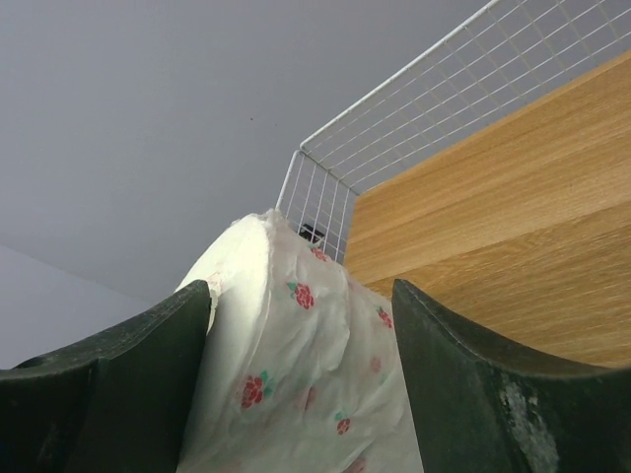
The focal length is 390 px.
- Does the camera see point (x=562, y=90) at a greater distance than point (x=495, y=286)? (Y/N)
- Y
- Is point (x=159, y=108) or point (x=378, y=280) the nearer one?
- Point (x=378, y=280) is in front.
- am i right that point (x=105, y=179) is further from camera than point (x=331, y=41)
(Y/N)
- Y
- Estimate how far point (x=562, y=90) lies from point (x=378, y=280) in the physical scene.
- roughly 15.8 cm
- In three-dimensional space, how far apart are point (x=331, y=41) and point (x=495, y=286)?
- The distance is about 31.2 cm.
